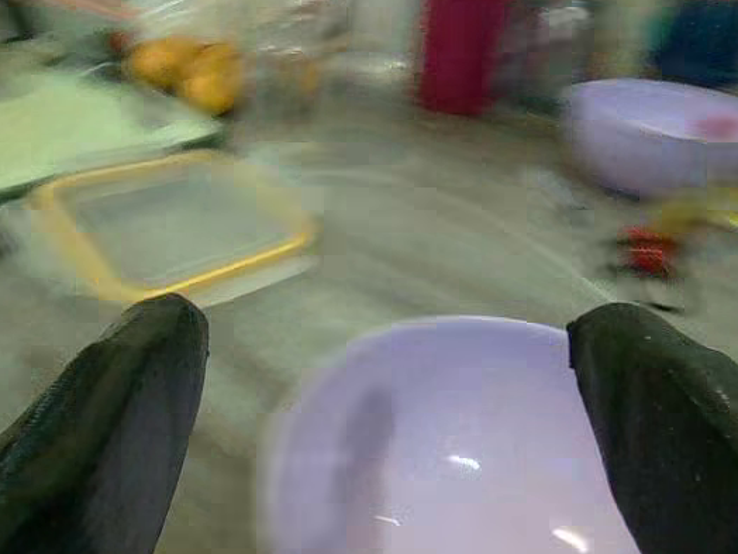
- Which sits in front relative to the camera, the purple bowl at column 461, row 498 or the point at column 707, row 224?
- the purple bowl at column 461, row 498
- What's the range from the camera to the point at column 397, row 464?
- 197 mm
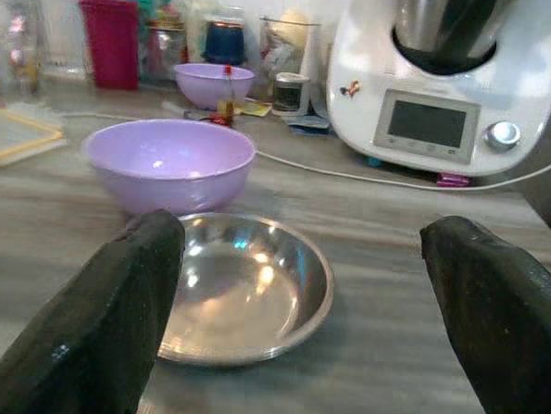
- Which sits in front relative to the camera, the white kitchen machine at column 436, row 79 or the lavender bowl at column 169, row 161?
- the lavender bowl
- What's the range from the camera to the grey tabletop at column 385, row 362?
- 214 mm
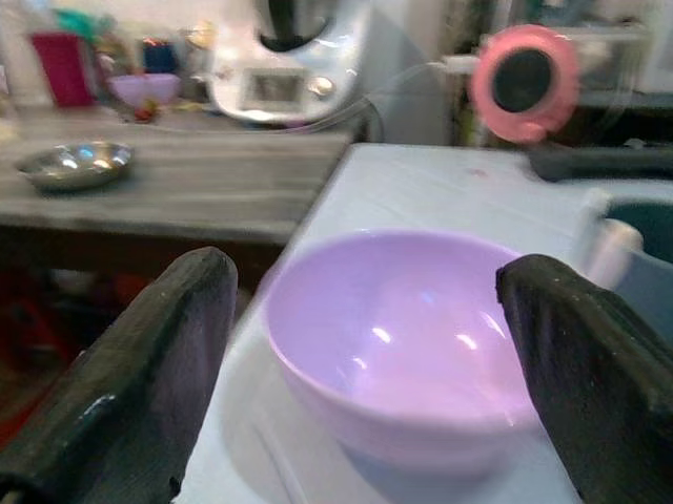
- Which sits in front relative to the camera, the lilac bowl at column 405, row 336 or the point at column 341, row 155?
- the lilac bowl at column 405, row 336
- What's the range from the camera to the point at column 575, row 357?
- 72 mm
